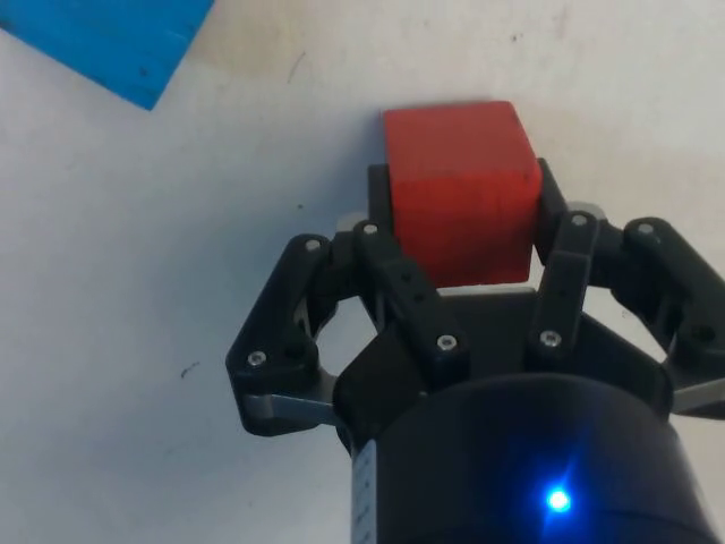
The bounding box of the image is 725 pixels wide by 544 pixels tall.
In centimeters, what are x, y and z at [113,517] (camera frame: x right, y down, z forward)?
(-16.1, 14.9, 44.5)

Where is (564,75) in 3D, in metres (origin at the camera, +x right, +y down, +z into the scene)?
(0.077, -0.081, 0.267)

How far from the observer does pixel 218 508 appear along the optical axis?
444mm

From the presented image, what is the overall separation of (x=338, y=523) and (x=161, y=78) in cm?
33.9

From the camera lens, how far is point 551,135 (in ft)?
0.932

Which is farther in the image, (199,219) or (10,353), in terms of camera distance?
(10,353)

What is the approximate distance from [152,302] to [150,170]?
0.073 metres

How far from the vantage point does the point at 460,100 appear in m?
0.271

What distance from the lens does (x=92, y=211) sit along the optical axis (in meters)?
0.296

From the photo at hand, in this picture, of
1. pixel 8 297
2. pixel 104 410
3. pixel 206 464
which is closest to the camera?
pixel 8 297

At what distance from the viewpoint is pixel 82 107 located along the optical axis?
0.871 ft

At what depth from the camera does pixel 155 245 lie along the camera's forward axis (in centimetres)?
31.0

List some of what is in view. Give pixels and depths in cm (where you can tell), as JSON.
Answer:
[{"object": "blue block", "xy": [108, 40], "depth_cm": 20.2}, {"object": "red block", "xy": [459, 210]}]

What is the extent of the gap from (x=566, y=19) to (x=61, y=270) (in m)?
0.239

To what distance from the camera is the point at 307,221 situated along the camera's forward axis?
0.305 m

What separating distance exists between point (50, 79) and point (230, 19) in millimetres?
72

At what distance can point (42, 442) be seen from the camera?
393mm

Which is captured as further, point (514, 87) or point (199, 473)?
point (199, 473)
